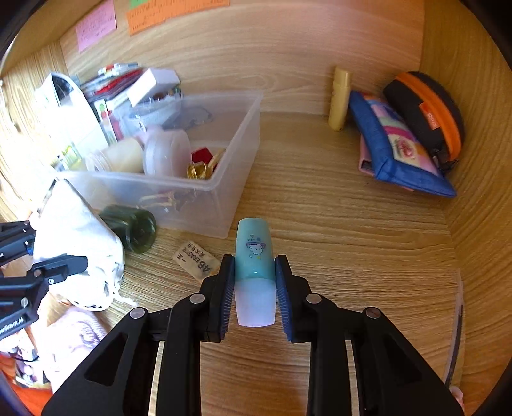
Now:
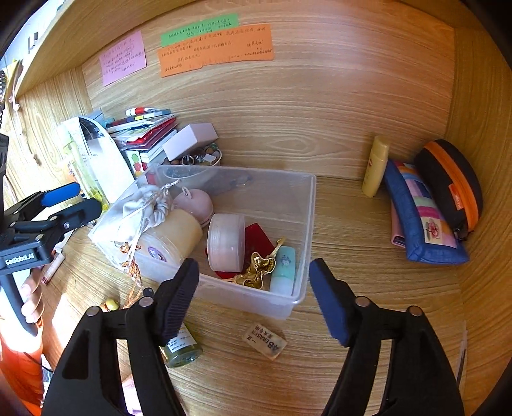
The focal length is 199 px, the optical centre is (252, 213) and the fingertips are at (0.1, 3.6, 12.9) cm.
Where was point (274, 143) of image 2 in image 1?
[233, 82]
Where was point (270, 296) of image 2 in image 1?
[185, 183]
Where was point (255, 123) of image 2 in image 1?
[214, 64]
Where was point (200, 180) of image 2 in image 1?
[159, 119]
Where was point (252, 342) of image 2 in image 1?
[182, 262]
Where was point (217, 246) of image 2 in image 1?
[152, 156]
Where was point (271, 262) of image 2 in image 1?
[202, 166]
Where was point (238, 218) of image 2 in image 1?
[176, 132]
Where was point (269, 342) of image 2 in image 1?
[200, 262]
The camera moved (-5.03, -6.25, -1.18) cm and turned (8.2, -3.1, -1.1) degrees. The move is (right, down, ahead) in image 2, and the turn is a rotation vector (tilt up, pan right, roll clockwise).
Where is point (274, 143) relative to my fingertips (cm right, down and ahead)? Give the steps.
In image 1: (233, 82)
Lens distortion: too large to triangulate
Depth ≈ 33.5 cm
Right of the camera ≈ 3.8 cm
Down from the camera ≈ -12.3 cm
Offset = (right, down, depth) - fingertips = (3.8, -12.3, 33.5) - (0.1, 3.6, 12.9) = (3.7, -15.9, 20.6) cm
Would the fingertips close on that exact spot? no
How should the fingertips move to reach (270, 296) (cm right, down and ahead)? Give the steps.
In image 1: (185, 183)
Lens distortion: too large to triangulate
Depth ≈ 13.3 cm
Right of the camera ≈ 1.3 cm
Down from the camera ≈ 6.0 cm
Offset = (right, down, depth) - fingertips = (1.3, 6.0, 13.3) - (0.1, 3.6, 12.9) = (1.2, 2.4, 0.4) cm
Would the fingertips close on that exact spot? no
